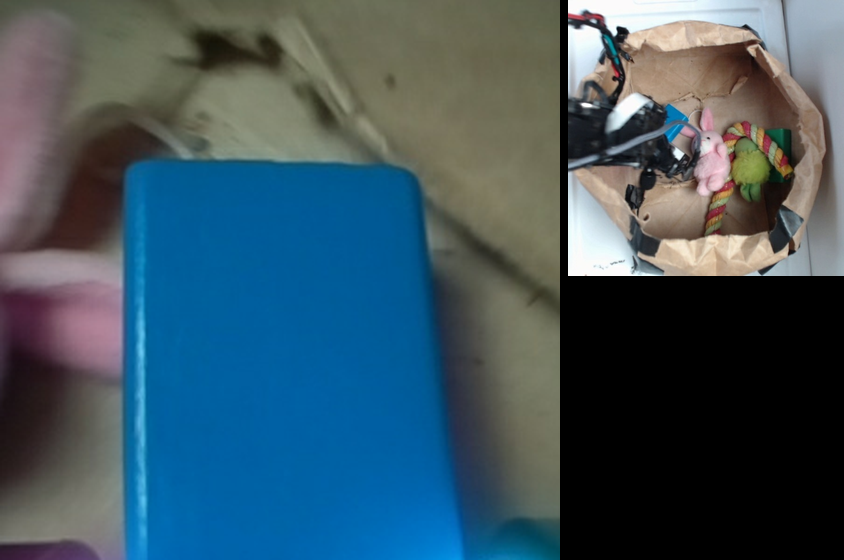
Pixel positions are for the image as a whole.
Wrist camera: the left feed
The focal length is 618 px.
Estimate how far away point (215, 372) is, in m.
0.06
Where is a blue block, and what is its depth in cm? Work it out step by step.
Pixel: (279, 469)
Edges: (126, 486), (454, 480)
Size in the image = sqrt((454 - 126)^2 + (486 - 480)^2) = 328 px
Real size: about 3.0 cm
Distance = focal length * real size / size in the image = 618 * 3.0 / 328 = 5.7 cm
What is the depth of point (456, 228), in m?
0.08
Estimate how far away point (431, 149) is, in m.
0.08
